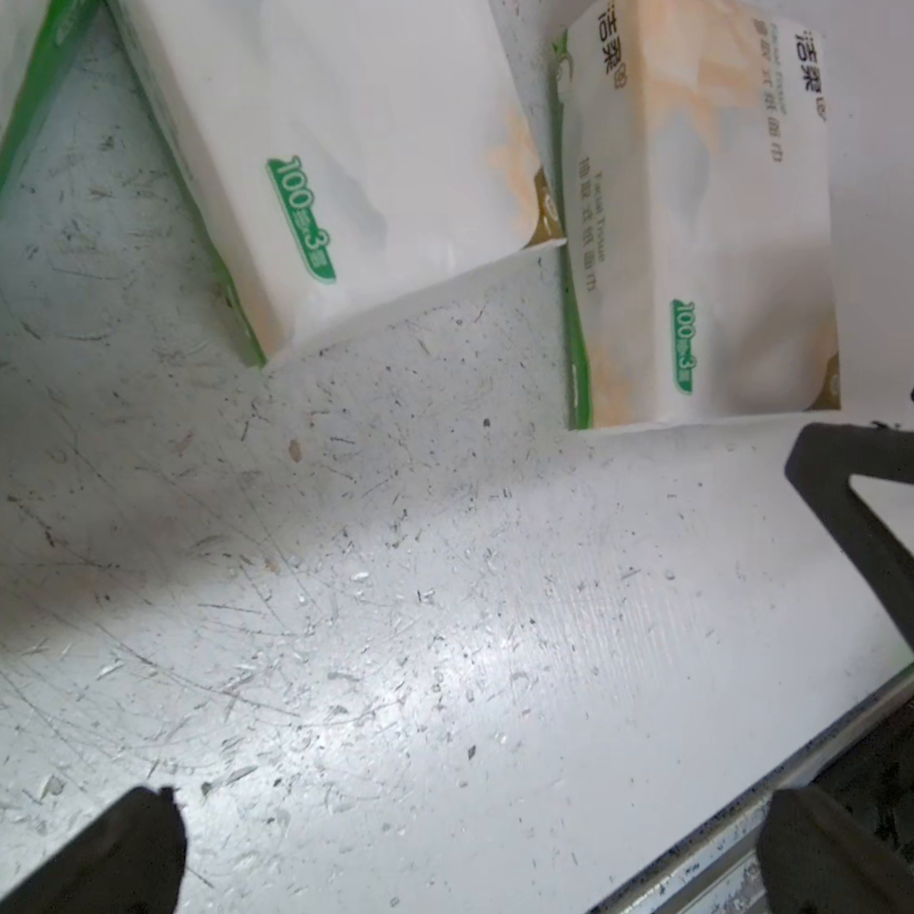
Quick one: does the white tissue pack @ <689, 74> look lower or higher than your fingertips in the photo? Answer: higher
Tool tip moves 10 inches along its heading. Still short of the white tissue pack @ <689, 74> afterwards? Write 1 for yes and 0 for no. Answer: 0
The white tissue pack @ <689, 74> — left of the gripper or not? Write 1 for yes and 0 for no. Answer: 0
